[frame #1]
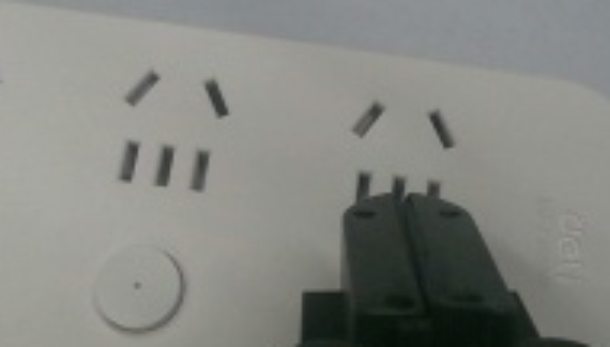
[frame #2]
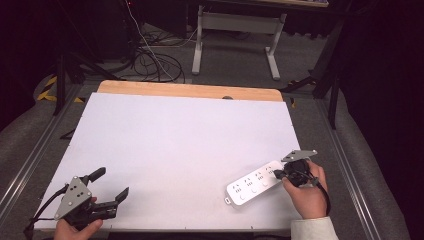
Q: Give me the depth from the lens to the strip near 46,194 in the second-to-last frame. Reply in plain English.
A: The depth is 12.2 cm.
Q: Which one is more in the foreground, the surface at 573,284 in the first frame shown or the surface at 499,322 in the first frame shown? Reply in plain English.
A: the surface at 499,322 in the first frame shown
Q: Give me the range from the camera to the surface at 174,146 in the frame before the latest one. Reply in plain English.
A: Maybe 12.6 cm.
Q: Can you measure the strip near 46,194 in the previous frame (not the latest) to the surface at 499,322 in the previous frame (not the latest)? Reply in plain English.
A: 8.2 cm
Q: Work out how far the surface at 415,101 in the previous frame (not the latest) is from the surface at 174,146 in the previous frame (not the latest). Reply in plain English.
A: I get 4.5 cm.
